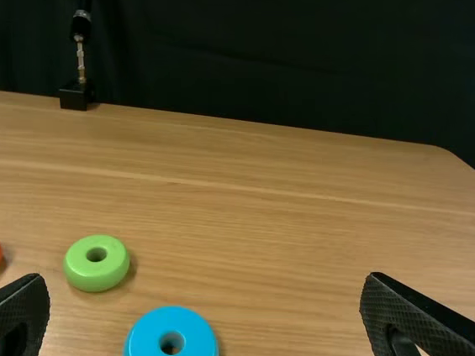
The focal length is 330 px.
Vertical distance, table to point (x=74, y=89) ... 0.03 metres
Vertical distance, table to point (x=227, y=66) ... 0.07 metres
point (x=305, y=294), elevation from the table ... 0.00 metres
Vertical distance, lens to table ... 0.23 metres
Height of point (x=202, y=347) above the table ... 0.02 metres
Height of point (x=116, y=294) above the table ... 0.00 metres
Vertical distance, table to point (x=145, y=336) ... 0.02 metres
